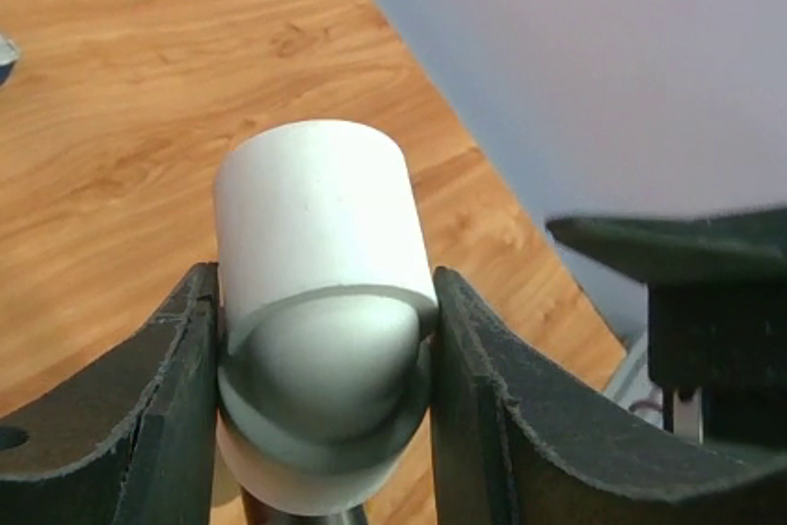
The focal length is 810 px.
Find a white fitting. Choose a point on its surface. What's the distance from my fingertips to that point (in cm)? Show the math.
Where the fingertips would meet: at (330, 282), depth ≈ 14.9 cm
White fitting: at (326, 282), depth ≈ 11.7 cm
Forward = object depth - fingertip depth = 11.7 - 14.9 = -3.2 cm
Right of the fingertips ≈ 0.0 cm
Down from the fingertips ≈ -0.4 cm
Straight-line distance = √(forward² + right² + down²) = √((-3.2)² + 0.0² + (-0.4)²) = 3.2 cm
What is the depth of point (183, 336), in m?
0.106
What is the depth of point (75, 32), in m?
0.592
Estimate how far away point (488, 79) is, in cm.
87.4
